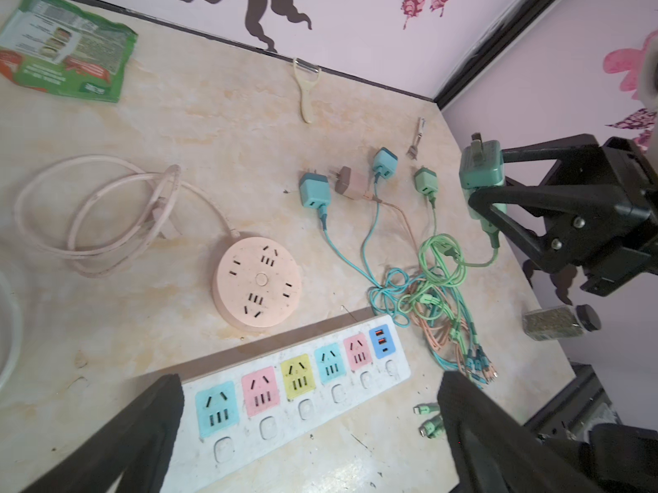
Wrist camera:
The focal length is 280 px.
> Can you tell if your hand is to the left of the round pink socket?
Nope.
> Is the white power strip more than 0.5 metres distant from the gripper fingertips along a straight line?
Nope.
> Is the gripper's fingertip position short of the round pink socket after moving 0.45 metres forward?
Nope.
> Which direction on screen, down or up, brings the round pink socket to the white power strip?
Down.
